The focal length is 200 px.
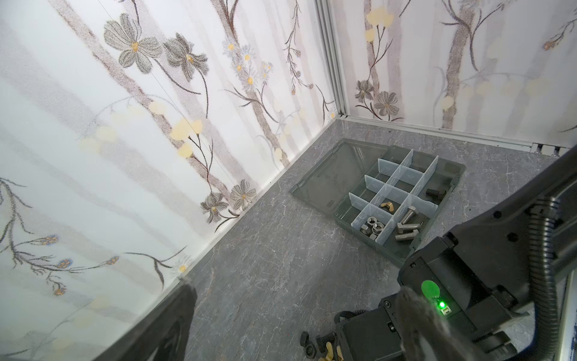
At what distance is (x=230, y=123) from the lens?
0.62 meters

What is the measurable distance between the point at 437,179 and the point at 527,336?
0.33 m

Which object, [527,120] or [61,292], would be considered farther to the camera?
[527,120]

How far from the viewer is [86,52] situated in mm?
384

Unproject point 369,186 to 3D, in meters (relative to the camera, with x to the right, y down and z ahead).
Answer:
(0.215, 0.023, 0.572)

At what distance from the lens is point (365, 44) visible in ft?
2.29

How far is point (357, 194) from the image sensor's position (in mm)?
578

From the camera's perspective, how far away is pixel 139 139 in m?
0.48

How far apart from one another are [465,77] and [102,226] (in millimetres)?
1023

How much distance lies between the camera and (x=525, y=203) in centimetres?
15.5

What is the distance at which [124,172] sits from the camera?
1.563ft

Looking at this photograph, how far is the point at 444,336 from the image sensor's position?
64 mm

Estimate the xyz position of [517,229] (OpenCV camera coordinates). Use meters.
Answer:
(0.172, 0.037, 0.154)

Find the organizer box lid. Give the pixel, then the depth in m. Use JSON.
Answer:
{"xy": [340, 174], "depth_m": 0.663}

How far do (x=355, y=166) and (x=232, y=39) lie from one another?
0.51m

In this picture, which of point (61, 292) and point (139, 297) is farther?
point (139, 297)

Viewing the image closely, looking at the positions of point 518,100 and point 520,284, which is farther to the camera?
point 518,100

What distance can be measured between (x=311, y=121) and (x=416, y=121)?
395 mm
